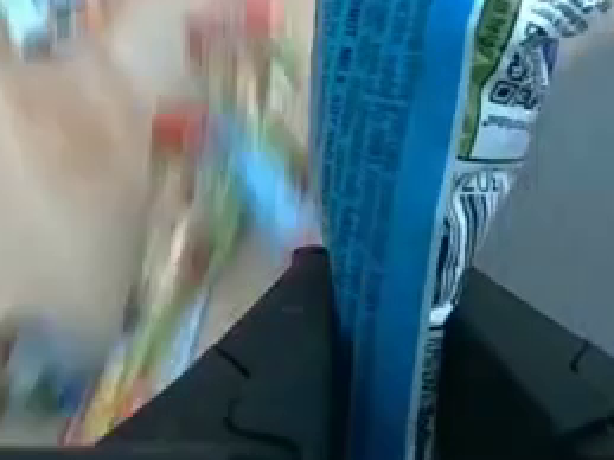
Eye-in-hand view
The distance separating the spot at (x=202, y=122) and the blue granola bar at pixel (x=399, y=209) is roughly 194 millimetres.
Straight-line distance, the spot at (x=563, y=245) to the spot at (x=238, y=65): 124 millimetres.
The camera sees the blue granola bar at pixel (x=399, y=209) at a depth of 78 millimetres.
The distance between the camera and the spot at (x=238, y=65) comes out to 267 millimetres.
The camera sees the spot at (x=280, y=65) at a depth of 265 millimetres.
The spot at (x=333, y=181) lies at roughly 83 millimetres from the camera.
